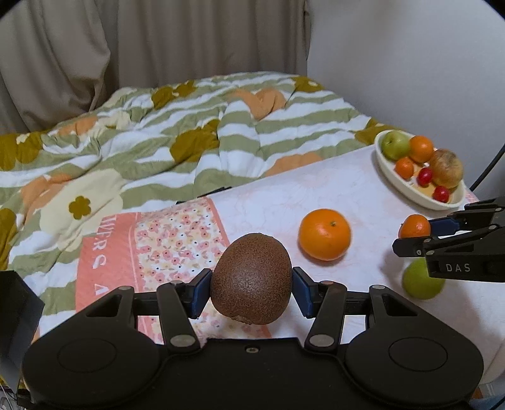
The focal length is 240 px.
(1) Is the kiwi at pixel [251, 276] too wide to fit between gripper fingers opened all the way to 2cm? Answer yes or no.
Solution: yes
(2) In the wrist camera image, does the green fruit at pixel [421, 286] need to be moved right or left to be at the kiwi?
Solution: left
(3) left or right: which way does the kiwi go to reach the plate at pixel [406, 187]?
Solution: right
